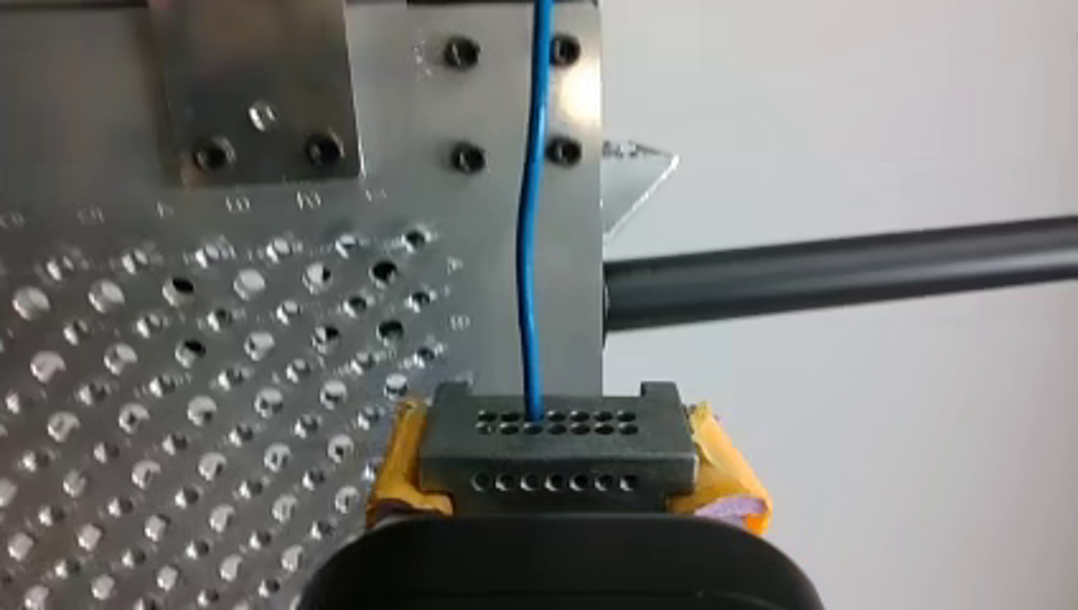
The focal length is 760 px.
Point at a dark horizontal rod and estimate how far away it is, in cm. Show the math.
Pixel: (842, 270)
Edges: (839, 238), (846, 304)
Size in the image = sqrt((846 - 839)^2 + (304 - 238)^2) = 66 px
True size ≈ 2.8 cm
Depth = focal length * true size / size in the image = 760 * 2.8 / 66 = 32.2 cm
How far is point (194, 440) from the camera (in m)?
0.245
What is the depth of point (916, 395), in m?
0.349
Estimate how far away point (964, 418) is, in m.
0.360
